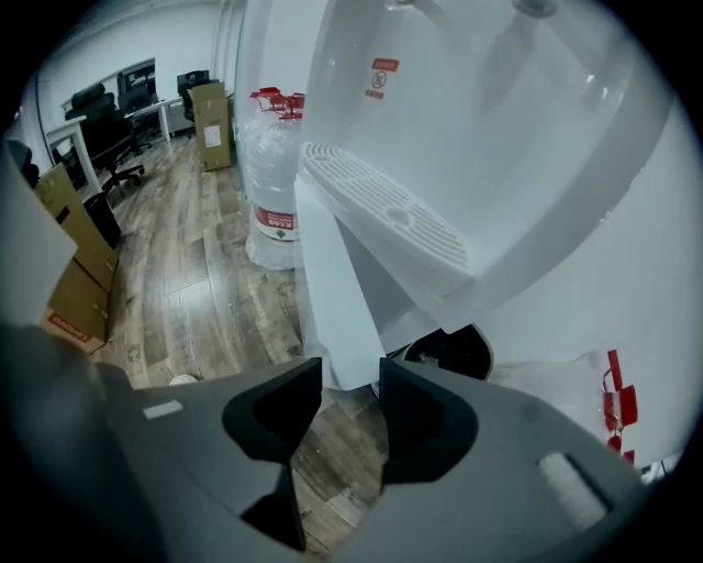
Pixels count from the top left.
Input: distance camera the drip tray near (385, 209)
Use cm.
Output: 11.0cm
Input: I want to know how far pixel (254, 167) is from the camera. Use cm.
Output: 32.1cm
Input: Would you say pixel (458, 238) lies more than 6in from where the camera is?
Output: no
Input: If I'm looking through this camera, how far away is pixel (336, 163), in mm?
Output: 143mm
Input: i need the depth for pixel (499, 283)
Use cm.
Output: 8.1cm
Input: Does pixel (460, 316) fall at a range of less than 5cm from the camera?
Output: no
